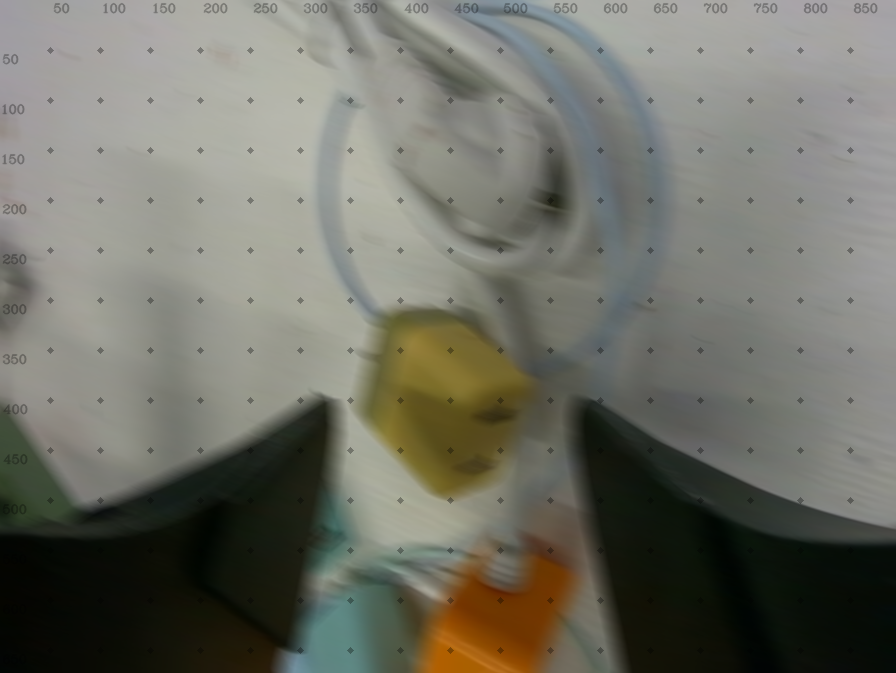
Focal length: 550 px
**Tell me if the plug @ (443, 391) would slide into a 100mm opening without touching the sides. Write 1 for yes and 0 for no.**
1

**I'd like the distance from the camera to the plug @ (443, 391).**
~148mm

